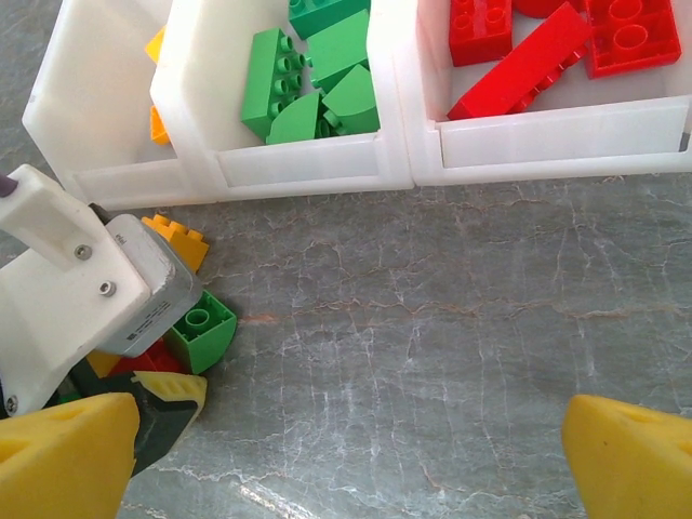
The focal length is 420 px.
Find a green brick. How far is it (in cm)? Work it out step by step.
Position in the image: (275, 80)
Edges: (247, 80), (299, 89)
Size in the image = √((299 - 247)² + (89 - 80)²) = 53 px
Actual size ≈ 3.3 cm
Distance from the camera = focal length · actual size / size in the image = 420 · 3.3 / 53 = 26.2 cm
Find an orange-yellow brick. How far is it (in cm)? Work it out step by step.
Position in the image: (186, 242)
Edges: (160, 215), (204, 259)
Size in the image = √((204 - 160)² + (259 - 215)²) = 62 px
Actual size ≈ 3.8 cm
Distance from the camera = focal length · actual size / size in the image = 420 · 3.8 / 62 = 25.7 cm
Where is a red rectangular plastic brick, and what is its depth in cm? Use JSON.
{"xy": [554, 48], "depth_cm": 18.6}
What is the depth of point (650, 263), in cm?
18.0
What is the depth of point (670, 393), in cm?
16.5
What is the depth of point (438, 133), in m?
0.18
